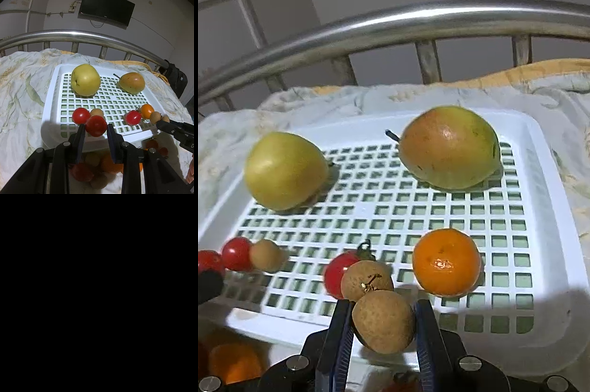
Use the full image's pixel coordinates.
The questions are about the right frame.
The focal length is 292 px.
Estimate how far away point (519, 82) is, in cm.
34.5
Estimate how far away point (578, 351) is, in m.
0.110
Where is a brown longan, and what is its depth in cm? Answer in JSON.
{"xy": [383, 320], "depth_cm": 10.7}
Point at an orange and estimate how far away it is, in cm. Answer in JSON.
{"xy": [446, 262], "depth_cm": 15.8}
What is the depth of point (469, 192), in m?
0.233
